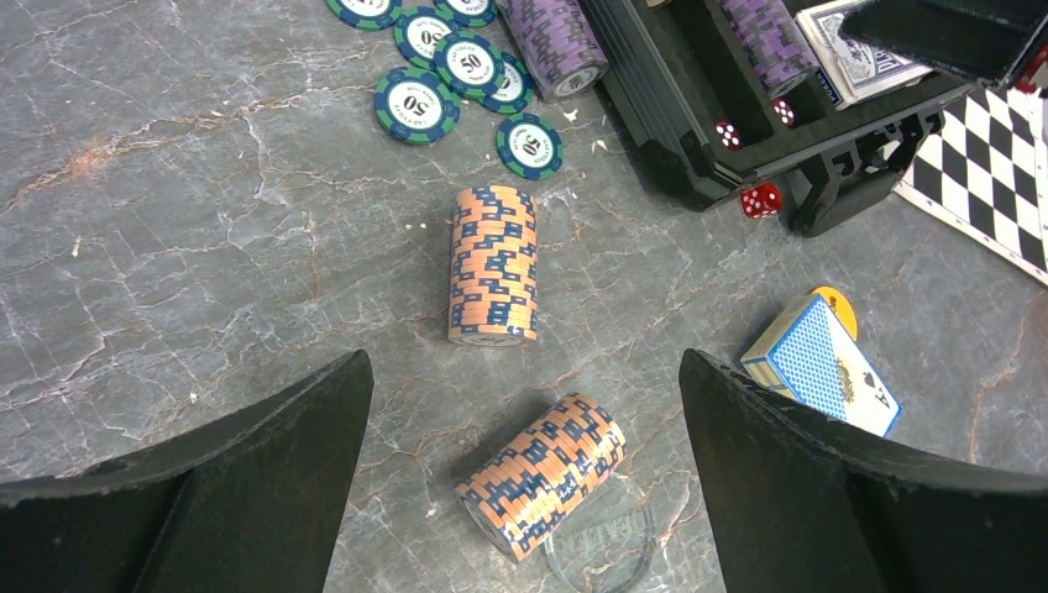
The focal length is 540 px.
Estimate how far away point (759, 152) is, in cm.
28.9
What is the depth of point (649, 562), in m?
0.267
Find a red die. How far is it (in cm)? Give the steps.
Position in the image: (758, 206)
Edge pixels: (743, 208), (780, 196)
Size in pixels = sqrt((780 - 743)**2 + (208 - 196)**2) = 39 px
Physical size ~ 2.4 cm
Distance = focal length * physical size / size in pixels = 540 * 2.4 / 39 = 33.2 cm
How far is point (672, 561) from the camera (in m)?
0.272
